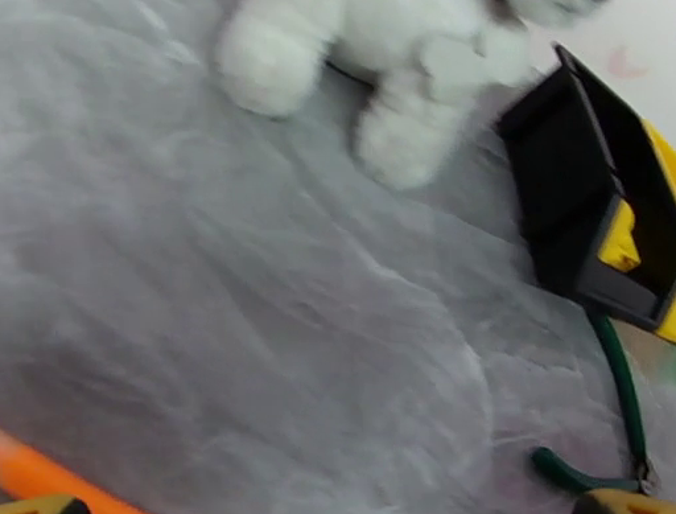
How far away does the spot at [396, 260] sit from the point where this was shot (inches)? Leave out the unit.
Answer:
11
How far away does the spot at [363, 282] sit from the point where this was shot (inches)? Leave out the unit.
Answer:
10
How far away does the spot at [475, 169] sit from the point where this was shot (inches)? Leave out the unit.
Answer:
14
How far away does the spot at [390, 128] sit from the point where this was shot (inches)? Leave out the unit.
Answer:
11
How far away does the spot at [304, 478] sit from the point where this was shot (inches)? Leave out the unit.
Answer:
8
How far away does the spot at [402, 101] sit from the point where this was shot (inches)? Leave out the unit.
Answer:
10
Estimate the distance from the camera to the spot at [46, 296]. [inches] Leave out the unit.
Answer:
7
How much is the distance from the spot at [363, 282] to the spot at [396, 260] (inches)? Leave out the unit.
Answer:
1
